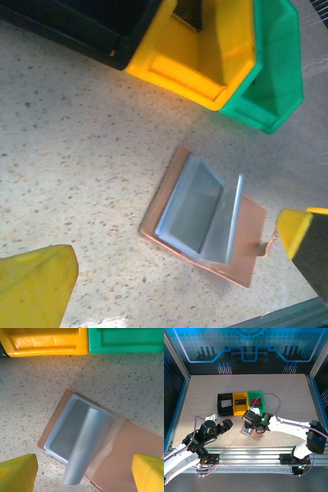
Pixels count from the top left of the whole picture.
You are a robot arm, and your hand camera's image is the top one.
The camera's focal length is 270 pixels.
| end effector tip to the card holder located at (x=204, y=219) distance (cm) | 20.2 |
